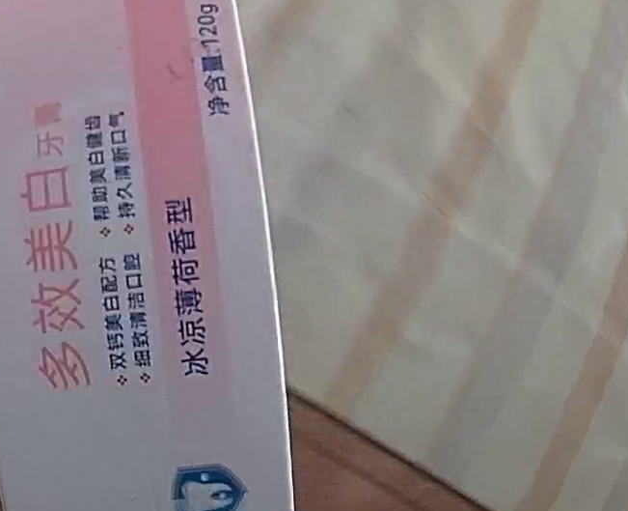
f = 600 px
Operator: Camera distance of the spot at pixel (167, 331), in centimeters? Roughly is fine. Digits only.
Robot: 9
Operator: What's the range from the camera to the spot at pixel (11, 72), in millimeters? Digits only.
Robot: 87
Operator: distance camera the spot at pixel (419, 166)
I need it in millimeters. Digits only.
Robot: 221
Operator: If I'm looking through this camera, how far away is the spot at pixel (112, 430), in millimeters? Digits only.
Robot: 84
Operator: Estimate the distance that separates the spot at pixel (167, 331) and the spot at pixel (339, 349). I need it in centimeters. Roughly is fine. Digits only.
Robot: 12
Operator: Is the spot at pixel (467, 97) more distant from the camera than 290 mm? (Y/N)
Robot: N
